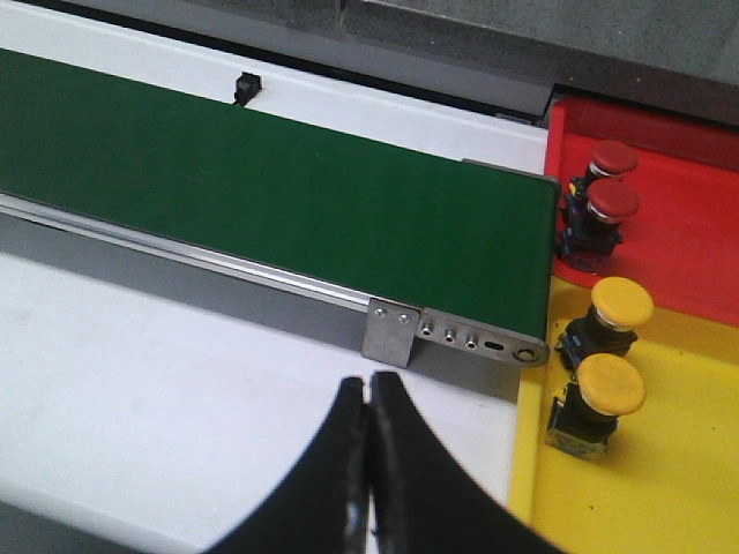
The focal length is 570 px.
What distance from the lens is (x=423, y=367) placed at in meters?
0.405

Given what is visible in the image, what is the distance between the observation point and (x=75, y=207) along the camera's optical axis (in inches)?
15.11

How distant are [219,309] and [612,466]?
0.288 meters

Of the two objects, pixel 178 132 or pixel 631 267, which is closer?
pixel 178 132

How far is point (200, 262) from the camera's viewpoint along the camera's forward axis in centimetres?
37.3

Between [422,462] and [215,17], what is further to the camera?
[215,17]

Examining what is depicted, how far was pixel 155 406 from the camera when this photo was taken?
37.1cm

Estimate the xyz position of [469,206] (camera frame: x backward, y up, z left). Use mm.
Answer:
(-413, 42, -75)

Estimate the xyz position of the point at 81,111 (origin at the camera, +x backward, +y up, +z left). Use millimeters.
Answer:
(-448, 119, 222)

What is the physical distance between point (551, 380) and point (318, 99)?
0.365 meters

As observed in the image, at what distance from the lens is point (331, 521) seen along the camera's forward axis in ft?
0.218

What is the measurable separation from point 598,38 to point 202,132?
0.369 m

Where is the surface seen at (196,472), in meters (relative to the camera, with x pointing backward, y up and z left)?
(-0.347, -0.127, 0.102)

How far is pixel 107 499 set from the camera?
1.095 feet

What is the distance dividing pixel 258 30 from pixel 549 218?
15.28 inches

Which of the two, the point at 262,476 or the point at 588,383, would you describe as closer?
the point at 588,383

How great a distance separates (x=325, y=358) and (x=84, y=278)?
7.61 inches

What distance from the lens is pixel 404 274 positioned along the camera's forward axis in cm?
36.7

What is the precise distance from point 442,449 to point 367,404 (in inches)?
0.76

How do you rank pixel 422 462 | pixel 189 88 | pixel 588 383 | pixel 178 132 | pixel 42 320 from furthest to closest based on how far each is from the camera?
1. pixel 189 88
2. pixel 178 132
3. pixel 42 320
4. pixel 588 383
5. pixel 422 462

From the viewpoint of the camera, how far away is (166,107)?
0.458 m

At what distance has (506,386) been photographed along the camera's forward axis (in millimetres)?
401

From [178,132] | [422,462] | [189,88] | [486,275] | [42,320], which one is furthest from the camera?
[189,88]
